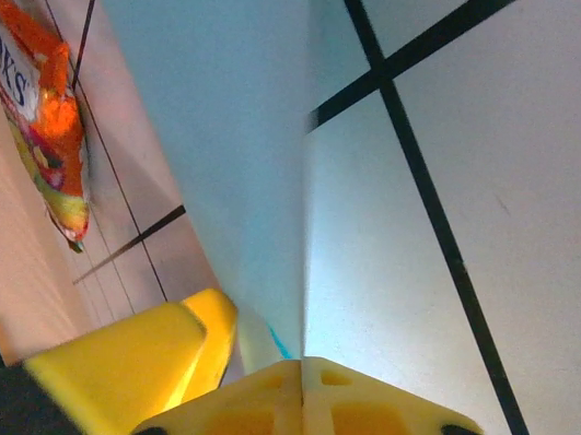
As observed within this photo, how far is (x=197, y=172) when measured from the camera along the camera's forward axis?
16.0 centimetres

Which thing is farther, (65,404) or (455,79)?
(65,404)

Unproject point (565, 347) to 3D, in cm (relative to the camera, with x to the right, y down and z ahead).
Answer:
(4.5, 2.1, 7.0)

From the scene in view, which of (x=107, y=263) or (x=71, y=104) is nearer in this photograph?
(x=71, y=104)

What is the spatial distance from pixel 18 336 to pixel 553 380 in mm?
692

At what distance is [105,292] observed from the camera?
0.41 m

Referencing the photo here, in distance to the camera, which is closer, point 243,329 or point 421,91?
point 421,91

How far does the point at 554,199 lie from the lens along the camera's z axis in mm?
64

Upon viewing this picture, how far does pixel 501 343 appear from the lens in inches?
3.14

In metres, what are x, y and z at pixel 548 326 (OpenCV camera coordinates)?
(0.043, 0.018, 0.071)

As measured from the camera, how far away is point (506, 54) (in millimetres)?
63

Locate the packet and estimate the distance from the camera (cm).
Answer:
(46, 120), 24.1 cm

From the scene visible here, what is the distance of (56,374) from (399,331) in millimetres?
81

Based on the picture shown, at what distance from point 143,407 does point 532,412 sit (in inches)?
3.30

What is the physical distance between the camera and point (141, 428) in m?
0.06

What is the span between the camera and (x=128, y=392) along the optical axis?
4.03 inches

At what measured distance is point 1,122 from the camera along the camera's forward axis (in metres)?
0.64

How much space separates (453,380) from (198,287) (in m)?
0.13
